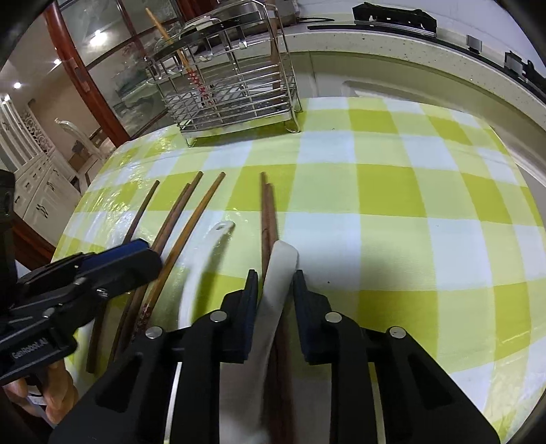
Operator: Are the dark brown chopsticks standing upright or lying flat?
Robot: The chopsticks are lying flat.
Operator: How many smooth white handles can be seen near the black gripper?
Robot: Two handles
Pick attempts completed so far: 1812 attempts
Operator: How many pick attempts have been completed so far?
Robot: 1812 pick attempts have been completed so far.
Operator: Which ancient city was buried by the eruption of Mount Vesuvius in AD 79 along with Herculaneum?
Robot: Pompeii
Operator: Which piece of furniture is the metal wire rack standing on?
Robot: Table
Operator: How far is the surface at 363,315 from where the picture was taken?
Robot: 4.3 inches
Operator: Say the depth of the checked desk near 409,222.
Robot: 5.2 inches
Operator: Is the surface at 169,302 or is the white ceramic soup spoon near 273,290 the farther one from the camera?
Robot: The surface at 169,302
